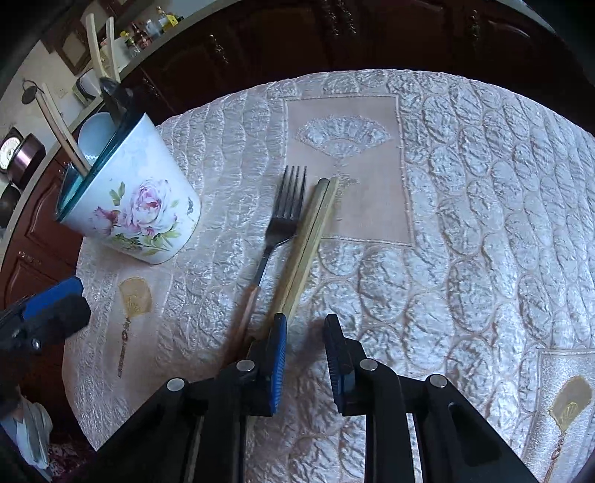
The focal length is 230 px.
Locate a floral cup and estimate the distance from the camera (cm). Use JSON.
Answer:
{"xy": [141, 208], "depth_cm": 13.8}

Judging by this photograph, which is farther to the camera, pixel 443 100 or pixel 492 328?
pixel 443 100

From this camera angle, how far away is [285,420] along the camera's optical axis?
0.109 metres

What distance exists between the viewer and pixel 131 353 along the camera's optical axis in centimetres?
15.9

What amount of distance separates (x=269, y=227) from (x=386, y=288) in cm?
9.3

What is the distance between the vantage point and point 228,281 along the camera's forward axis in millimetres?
159

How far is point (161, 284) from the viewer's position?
7.17 inches

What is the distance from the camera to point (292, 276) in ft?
0.473

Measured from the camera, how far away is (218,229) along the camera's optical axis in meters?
0.184

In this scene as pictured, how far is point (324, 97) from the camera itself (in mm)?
163

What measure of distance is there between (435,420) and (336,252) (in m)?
0.111

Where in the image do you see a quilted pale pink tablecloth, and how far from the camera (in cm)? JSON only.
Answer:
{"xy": [465, 223], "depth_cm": 12.3}

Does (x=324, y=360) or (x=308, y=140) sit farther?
(x=308, y=140)

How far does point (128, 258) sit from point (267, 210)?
0.182 m

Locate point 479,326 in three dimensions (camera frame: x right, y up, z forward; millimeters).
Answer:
(102, -35, 97)

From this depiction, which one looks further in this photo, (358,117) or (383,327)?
(358,117)

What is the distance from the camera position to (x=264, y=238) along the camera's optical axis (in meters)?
0.164

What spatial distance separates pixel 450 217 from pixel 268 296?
0.133 meters

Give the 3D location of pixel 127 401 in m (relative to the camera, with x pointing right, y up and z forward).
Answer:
(-0.159, -0.127, 0.138)

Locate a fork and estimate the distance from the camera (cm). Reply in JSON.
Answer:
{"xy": [288, 208], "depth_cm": 16.8}
